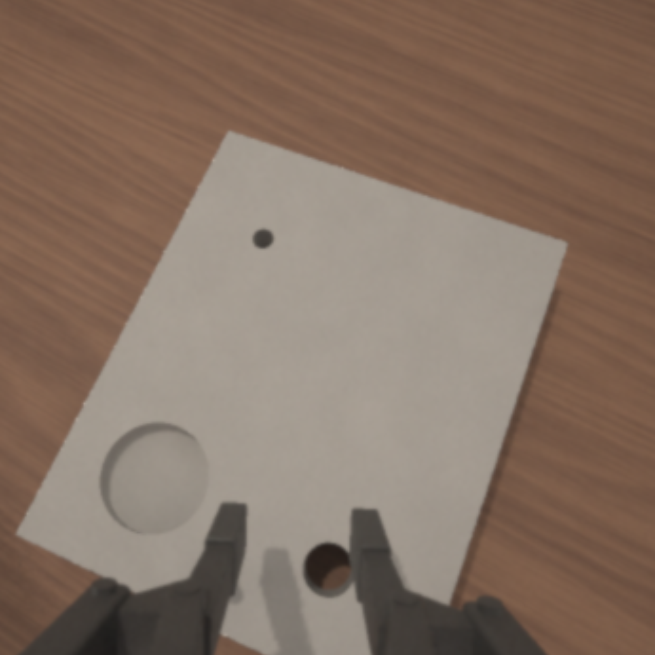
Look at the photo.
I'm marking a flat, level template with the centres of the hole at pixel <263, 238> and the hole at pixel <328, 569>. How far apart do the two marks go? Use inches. 4.9
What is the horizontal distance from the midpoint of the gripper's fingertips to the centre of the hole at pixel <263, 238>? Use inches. 4.4
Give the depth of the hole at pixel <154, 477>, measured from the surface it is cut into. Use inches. 0.3
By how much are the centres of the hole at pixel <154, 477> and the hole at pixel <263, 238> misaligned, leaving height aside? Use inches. 3.9
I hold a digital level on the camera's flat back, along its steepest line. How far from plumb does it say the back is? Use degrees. 70
